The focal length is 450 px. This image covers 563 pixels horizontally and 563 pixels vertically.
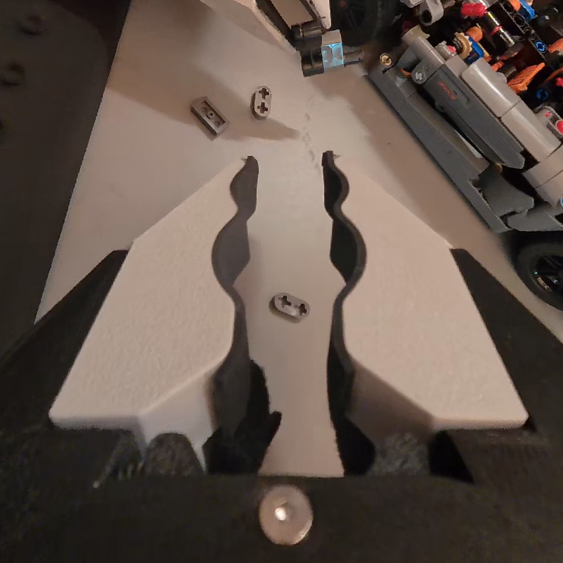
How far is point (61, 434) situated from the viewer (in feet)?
0.217

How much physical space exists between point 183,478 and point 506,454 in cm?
4.1

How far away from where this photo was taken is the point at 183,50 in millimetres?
186

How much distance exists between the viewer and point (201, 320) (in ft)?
0.262

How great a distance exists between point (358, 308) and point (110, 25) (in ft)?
0.510

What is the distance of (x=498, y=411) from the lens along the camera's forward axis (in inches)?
2.67

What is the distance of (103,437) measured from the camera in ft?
0.215

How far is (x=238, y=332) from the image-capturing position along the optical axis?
7.8 centimetres

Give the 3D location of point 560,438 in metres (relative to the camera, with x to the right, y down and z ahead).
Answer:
(0.038, 0.020, 0.065)

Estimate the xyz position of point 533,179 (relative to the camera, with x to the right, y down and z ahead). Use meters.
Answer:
(0.105, -0.043, 0.180)

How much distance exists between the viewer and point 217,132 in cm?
18.2

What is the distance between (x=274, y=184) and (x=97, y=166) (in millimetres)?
72

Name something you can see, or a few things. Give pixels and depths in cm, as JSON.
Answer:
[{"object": "table", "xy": [160, 72], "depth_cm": 18.2}, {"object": "grey lego car", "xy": [556, 84], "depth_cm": 18.0}, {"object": "small grey link", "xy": [289, 307], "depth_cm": 18.4}]

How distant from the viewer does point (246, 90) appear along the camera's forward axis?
0.633ft
